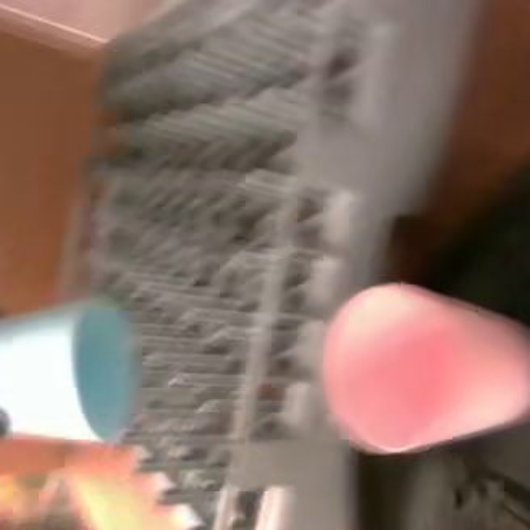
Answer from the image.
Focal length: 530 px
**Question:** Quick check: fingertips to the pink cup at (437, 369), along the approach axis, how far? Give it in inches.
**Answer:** 4.8

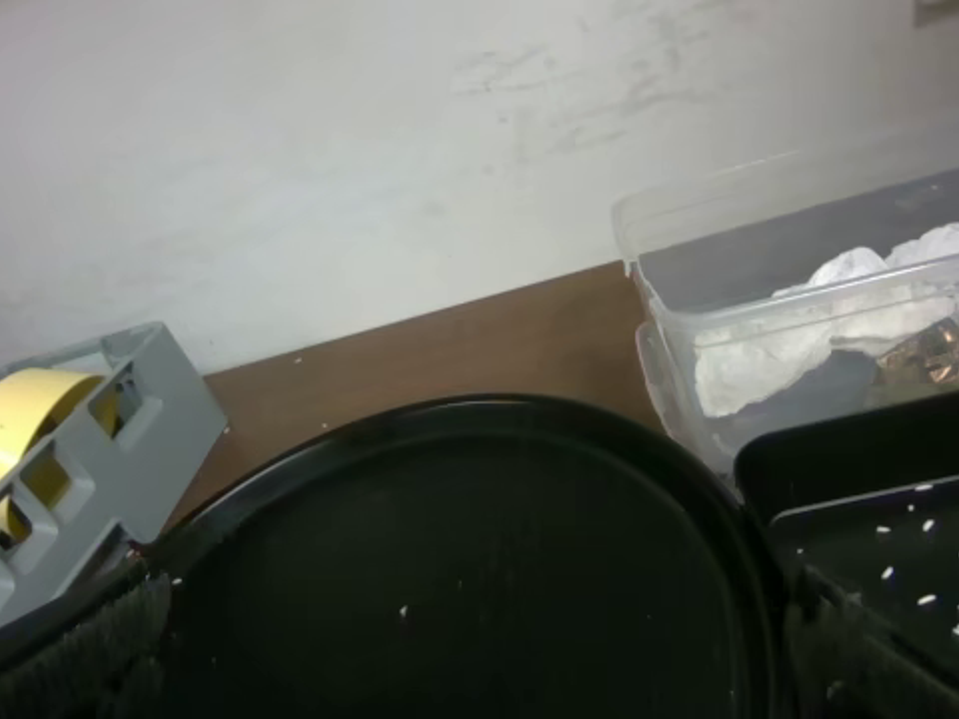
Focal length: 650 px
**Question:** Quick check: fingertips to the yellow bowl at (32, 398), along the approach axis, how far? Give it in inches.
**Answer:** 11.1

